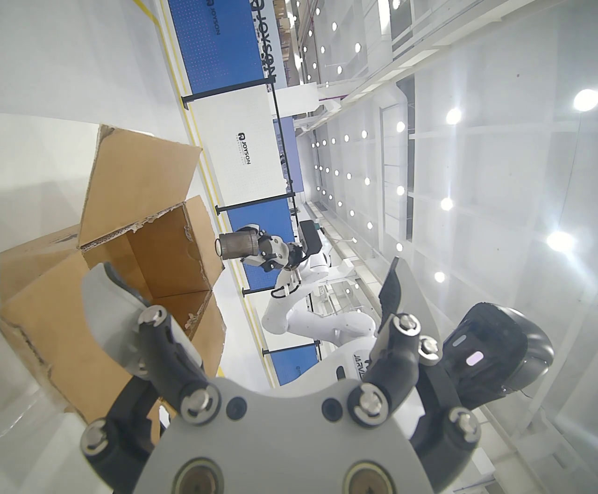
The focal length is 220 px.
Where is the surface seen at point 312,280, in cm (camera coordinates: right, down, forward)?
(7.4, 8.0, 61.8)

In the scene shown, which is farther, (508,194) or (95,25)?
(508,194)

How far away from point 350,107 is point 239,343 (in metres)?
8.182

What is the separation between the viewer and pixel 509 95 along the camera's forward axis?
3.572 meters

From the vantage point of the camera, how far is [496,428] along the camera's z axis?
14.758ft

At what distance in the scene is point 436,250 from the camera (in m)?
5.727

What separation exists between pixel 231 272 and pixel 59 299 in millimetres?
3388

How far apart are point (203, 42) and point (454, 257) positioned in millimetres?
6304

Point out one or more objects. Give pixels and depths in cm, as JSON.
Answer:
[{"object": "white partition panel", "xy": [243, 140], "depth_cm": 277.7}, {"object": "blue banner", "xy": [219, 55], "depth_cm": 238.7}]

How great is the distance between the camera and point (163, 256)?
1.733ft

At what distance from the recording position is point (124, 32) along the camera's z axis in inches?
60.93

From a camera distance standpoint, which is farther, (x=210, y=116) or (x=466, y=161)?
(x=466, y=161)

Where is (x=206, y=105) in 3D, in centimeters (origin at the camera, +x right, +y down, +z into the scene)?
(-94.5, -172.7, 259.4)

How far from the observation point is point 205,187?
2.959m

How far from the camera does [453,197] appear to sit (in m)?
4.984

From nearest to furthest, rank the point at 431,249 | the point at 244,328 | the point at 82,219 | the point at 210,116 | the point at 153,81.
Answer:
the point at 82,219 → the point at 153,81 → the point at 210,116 → the point at 244,328 → the point at 431,249

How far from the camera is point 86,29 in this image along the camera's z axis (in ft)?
3.714

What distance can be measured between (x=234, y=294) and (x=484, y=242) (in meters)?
5.219
